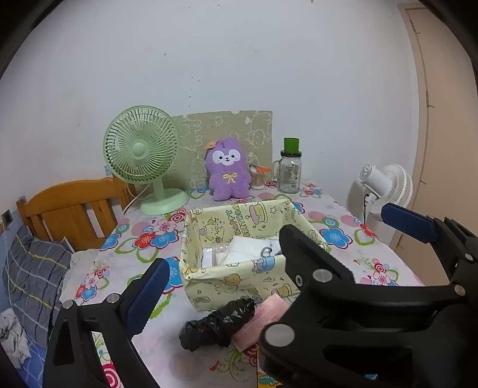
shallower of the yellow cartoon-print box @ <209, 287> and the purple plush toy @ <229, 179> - the yellow cartoon-print box
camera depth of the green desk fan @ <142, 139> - 38.3 cm
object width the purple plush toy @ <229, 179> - 12.0 cm
